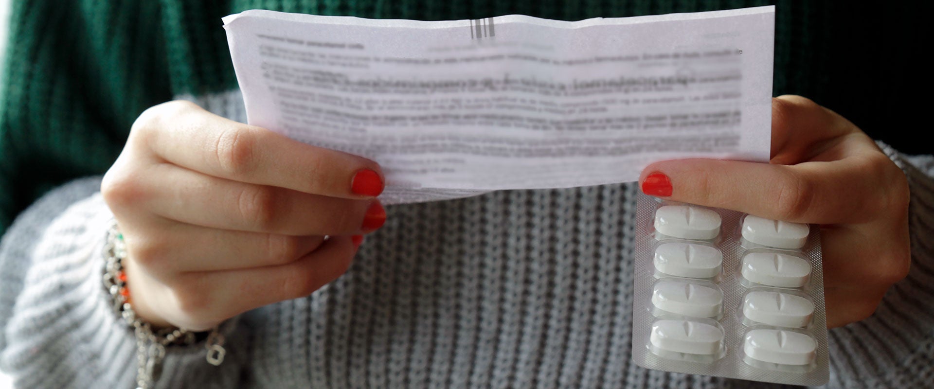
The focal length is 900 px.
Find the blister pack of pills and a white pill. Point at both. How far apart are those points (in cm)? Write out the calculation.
Blister pack of pills: pixel (727, 295), depth ≈ 26.5 cm
White pill: pixel (777, 309), depth ≈ 25.5 cm
Difference across the image ≈ 1.2 cm
Depth difference = 26.5 − 25.5 = 1.0 cm
Distance = √(difference across the image² + depth difference²) = √(1.2² + 1.0²) = 1.6 cm
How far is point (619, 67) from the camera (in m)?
0.233
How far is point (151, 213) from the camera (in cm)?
28.3
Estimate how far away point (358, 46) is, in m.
0.237
